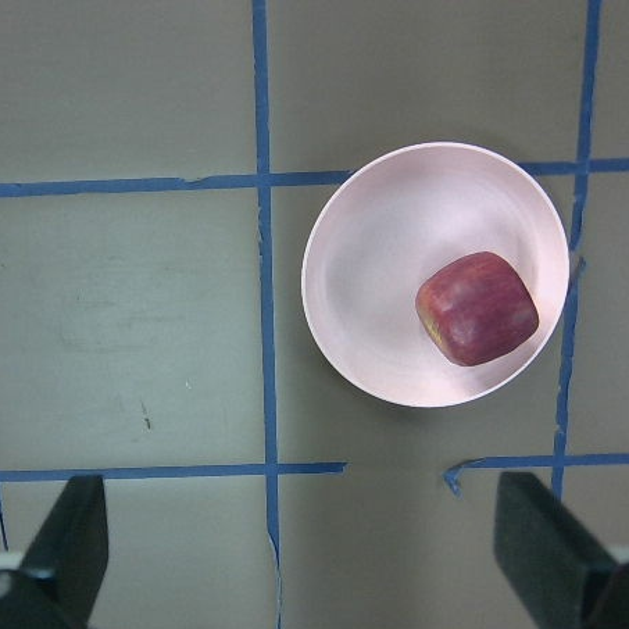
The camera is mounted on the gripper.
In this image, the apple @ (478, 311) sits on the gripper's right.
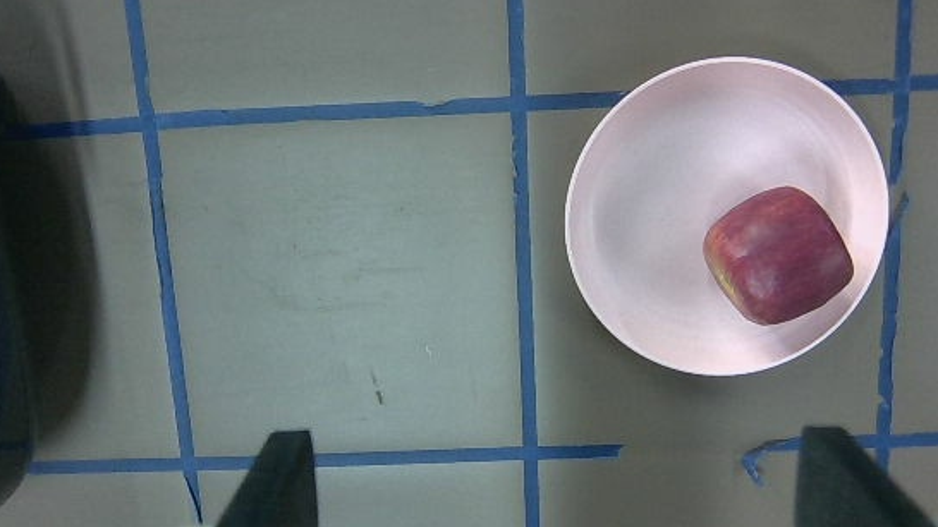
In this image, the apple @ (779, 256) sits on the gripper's right.
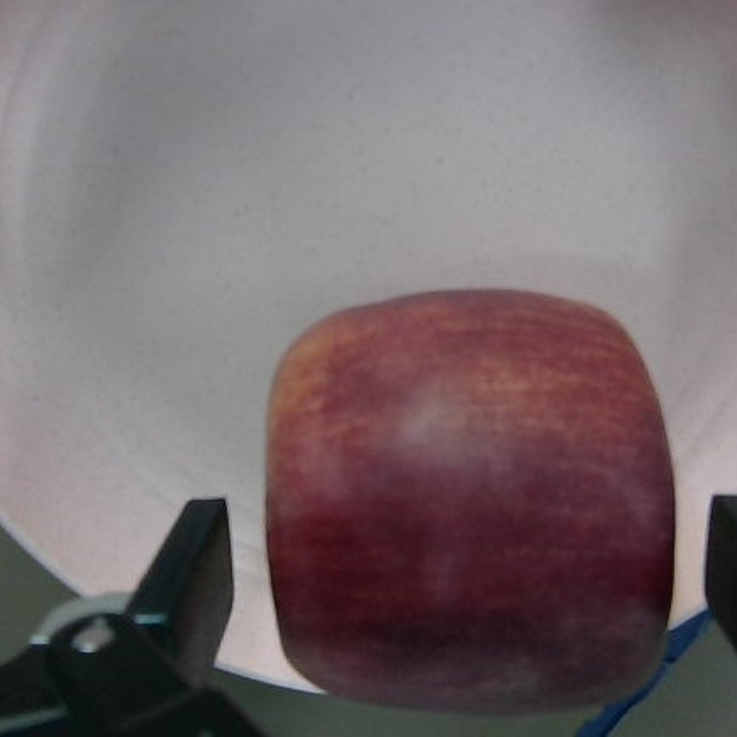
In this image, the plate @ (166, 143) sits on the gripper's left.
